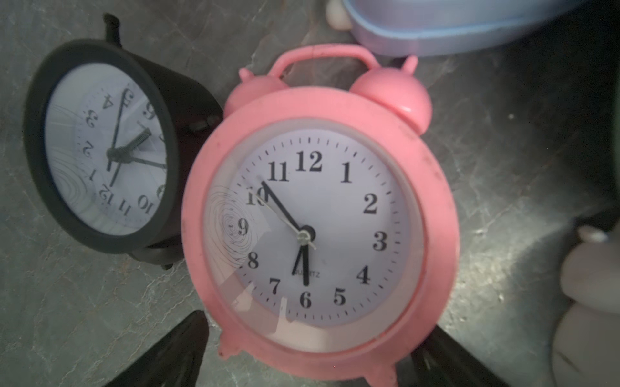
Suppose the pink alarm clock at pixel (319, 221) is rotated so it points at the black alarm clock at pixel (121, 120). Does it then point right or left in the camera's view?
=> left
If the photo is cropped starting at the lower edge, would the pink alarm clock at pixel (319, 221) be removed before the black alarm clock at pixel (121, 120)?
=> yes
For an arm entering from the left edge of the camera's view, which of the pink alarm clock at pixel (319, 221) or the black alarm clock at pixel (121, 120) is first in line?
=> the black alarm clock
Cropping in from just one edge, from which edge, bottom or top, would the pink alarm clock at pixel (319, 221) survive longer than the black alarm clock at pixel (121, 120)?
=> top
